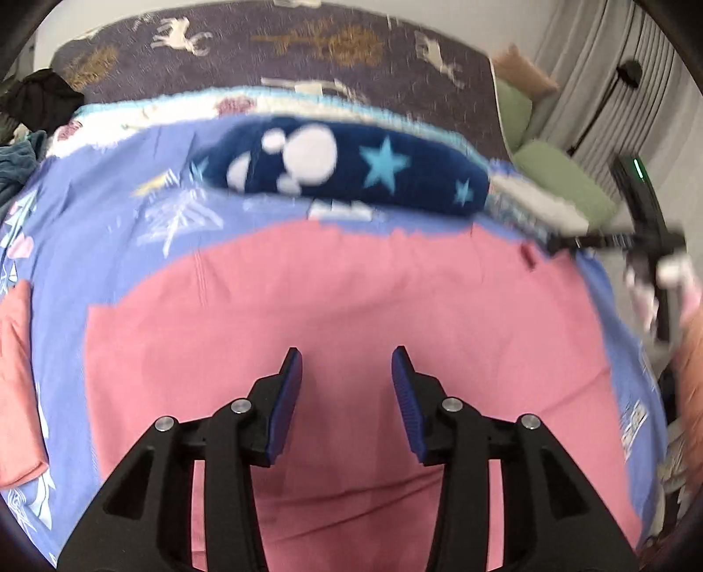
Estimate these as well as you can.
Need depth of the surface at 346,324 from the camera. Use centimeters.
about 16.0 centimeters
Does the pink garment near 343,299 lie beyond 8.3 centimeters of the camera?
yes
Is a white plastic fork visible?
no
